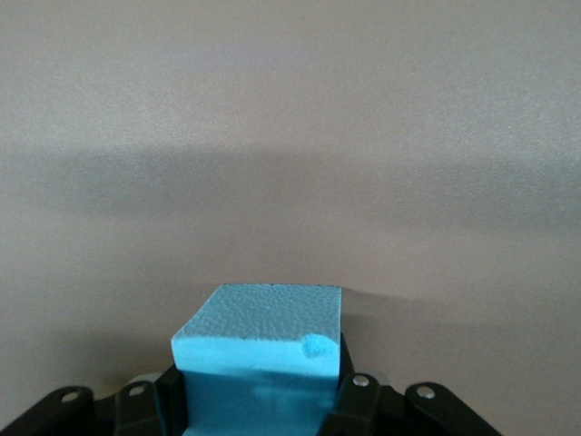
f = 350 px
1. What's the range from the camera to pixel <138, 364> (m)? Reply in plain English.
Pixel <138, 364> sits 0.189 metres from the camera.
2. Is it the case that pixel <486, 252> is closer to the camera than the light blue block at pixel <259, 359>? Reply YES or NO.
NO
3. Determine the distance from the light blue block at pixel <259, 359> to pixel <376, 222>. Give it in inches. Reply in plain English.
Between the light blue block at pixel <259, 359> and pixel <376, 222>, the distance is 3.1 inches.
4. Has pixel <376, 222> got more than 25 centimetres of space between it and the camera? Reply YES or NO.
NO
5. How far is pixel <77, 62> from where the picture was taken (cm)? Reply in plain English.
The camera sees pixel <77, 62> at a depth of 16.5 centimetres.
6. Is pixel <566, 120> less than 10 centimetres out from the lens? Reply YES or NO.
NO
